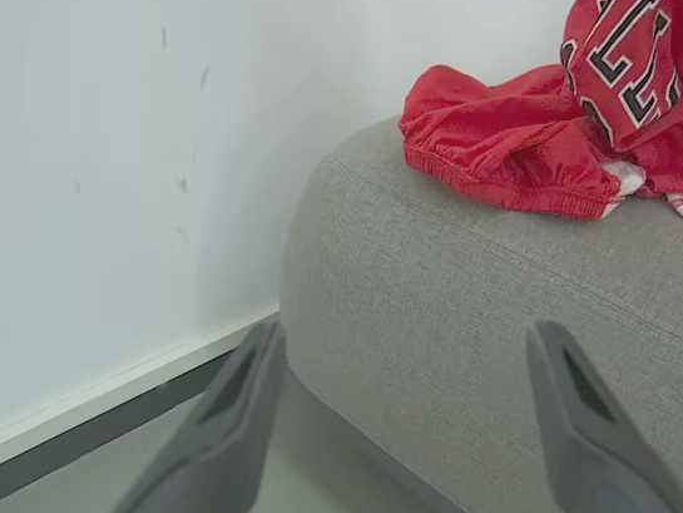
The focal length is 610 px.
What's the camera depth reading for point [543, 5]?
1) 8.3 centimetres
2) 84.4 centimetres
3) 18.0 centimetres
4) 39.0 centimetres
2) 84.4 centimetres
Depth estimate for point [29, 153], please.
1) 28.1 centimetres
2) 47.2 centimetres
3) 132.7 centimetres
4) 79.1 centimetres
2) 47.2 centimetres
Determine the distance from point [21, 93] to point [197, 289].
1) 41.0 centimetres
2) 24.0 centimetres
3) 70.0 centimetres
2) 24.0 centimetres
Report the depth value at point [453, 133].
1) 64.7 centimetres
2) 41.2 centimetres
2) 41.2 centimetres
How far off is point [29, 153] from point [149, 333]?
1) 37.8 centimetres
2) 69.5 centimetres
3) 20.5 centimetres
3) 20.5 centimetres
